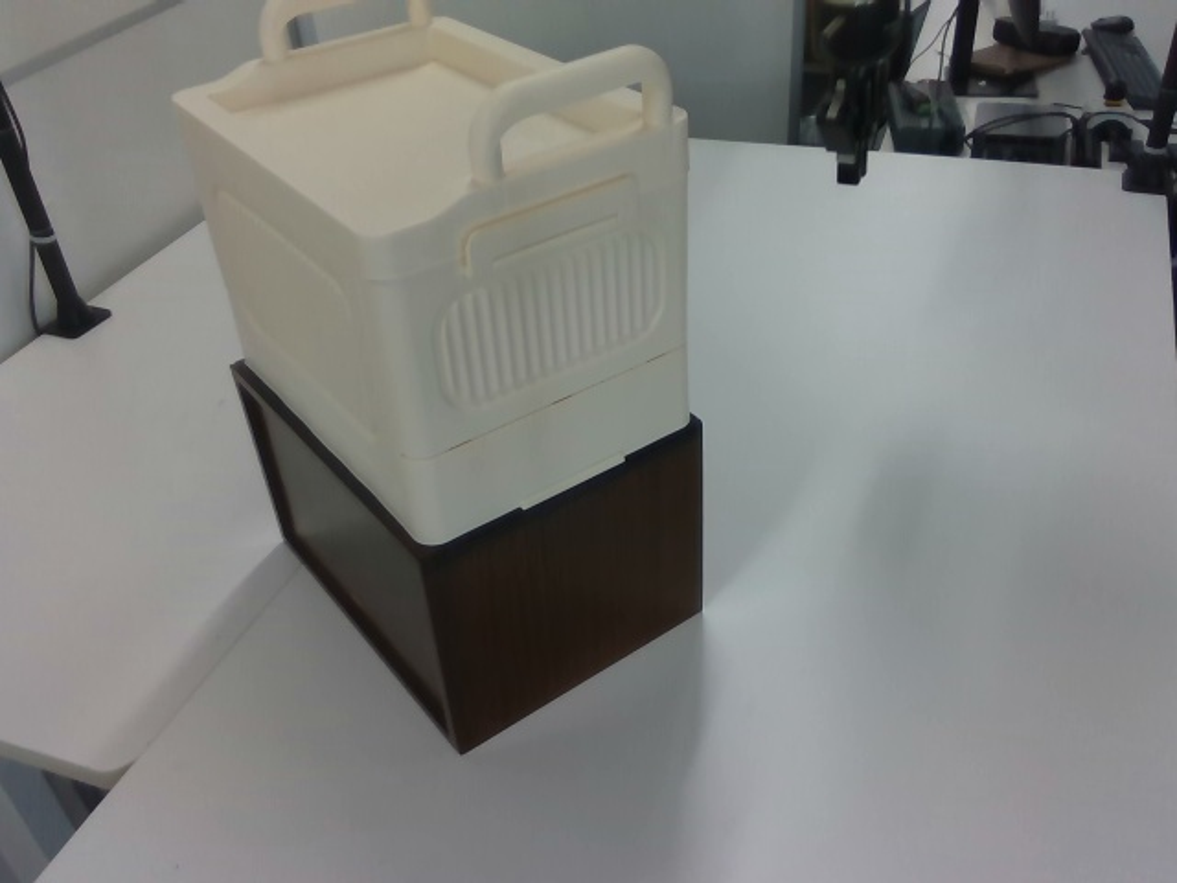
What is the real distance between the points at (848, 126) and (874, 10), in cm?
9.7
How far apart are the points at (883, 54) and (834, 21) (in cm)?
5.3
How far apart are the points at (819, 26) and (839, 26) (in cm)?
2.2
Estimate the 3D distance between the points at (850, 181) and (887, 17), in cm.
15.9
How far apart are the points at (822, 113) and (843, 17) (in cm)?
8.0
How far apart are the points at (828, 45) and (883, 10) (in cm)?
5.2
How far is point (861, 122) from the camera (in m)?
1.018
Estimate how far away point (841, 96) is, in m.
0.986
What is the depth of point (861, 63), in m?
0.969
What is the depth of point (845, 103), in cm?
100.4
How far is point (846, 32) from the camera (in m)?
0.954
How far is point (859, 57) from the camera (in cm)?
96.6
